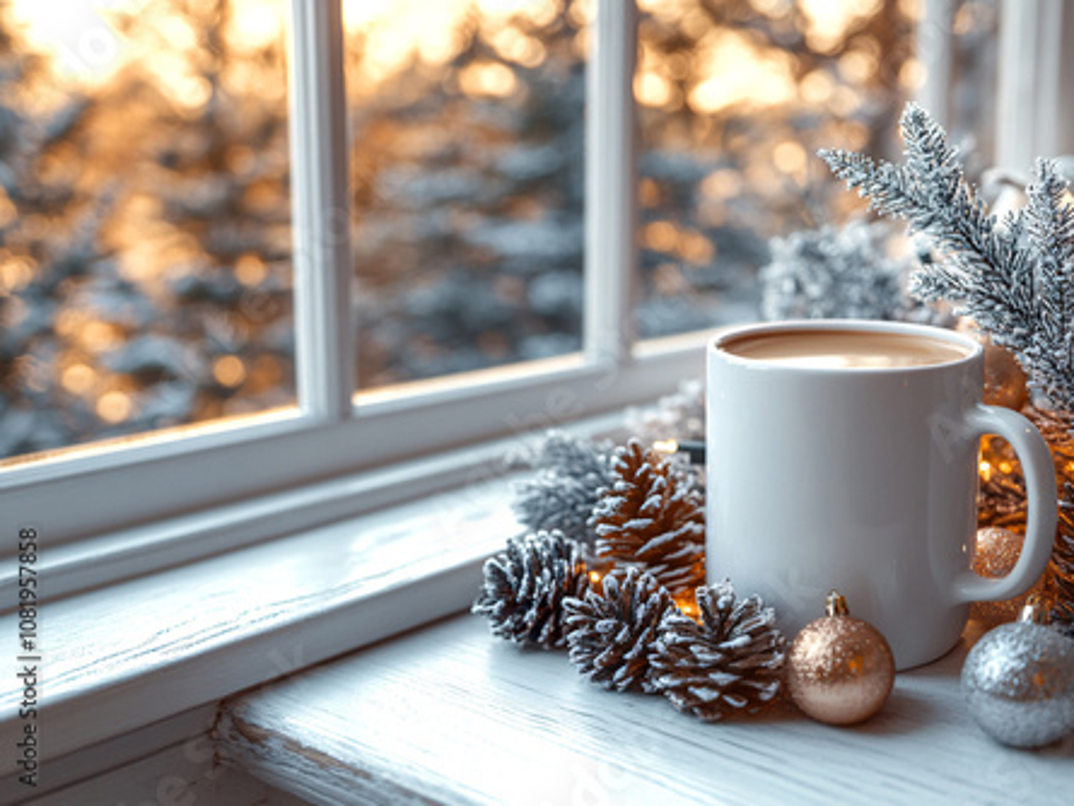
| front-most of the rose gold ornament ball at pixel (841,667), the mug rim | rose gold ornament ball |
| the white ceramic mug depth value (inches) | 21.6 |
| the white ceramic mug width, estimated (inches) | 4.5 |
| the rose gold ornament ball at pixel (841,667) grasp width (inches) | 1.2 |
